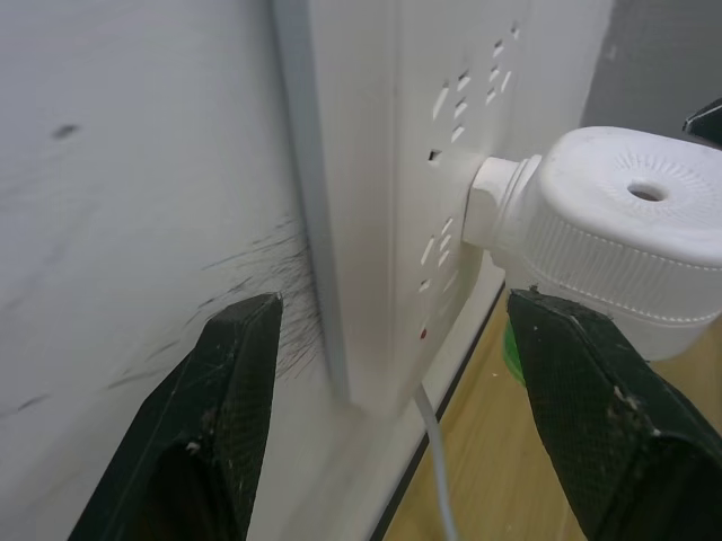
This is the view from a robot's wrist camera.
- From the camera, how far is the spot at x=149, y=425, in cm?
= 6.1
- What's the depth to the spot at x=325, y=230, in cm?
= 10.6
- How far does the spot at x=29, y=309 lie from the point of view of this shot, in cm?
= 6.8
